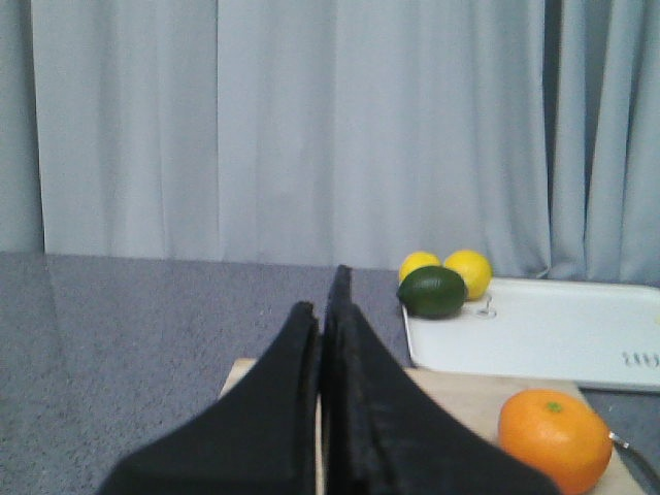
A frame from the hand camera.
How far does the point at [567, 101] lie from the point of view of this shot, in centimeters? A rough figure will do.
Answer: About 73 cm.
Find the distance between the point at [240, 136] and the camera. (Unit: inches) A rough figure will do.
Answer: It's 30 in away.
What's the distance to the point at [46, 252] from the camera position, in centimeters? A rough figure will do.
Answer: The depth is 85 cm.
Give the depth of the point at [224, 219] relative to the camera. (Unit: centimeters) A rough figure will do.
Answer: Estimated at 81 cm.
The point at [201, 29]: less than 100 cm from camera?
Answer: yes
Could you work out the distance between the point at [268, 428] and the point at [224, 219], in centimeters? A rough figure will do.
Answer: Somewhere around 76 cm.
